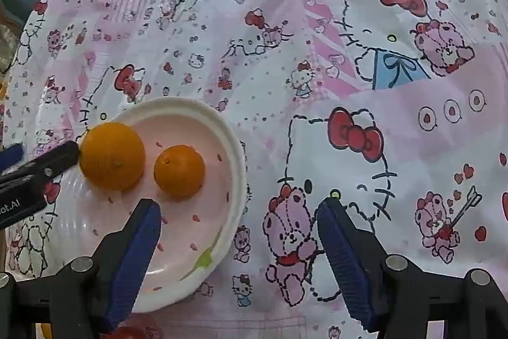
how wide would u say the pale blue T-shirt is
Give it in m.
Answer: not in this picture
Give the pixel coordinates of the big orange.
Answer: (111, 156)
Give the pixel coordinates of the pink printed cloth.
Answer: (425, 44)
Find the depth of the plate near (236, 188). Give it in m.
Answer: 0.217
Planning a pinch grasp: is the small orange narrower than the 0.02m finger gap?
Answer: no
